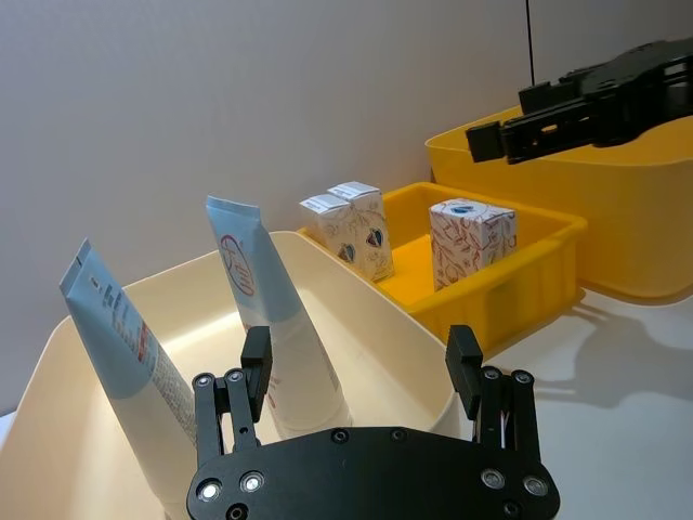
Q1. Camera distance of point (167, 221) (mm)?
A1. 439 mm

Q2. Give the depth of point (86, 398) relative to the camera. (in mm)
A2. 382 mm

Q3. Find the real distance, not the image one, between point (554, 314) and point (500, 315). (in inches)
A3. 2.4 in

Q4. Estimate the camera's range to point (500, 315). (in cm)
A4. 32.6 cm

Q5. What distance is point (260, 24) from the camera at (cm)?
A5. 41.7 cm

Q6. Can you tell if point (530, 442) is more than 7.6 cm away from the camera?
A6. yep

